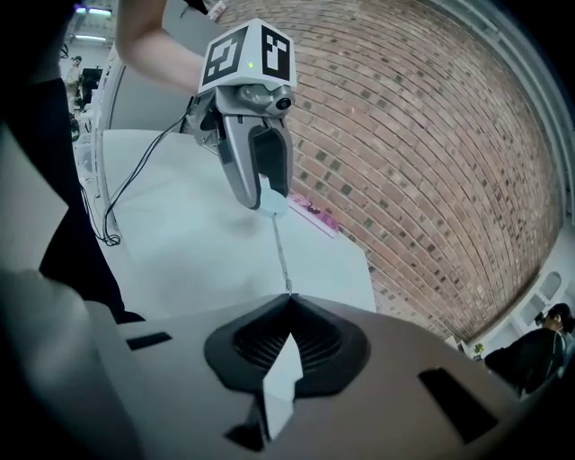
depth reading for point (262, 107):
119 millimetres
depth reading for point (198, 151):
503 millimetres
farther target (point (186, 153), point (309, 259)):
point (186, 153)
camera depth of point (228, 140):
107 millimetres
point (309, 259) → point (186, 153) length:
612 millimetres
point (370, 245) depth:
616 millimetres
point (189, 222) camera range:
220 millimetres
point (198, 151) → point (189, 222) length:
501 millimetres
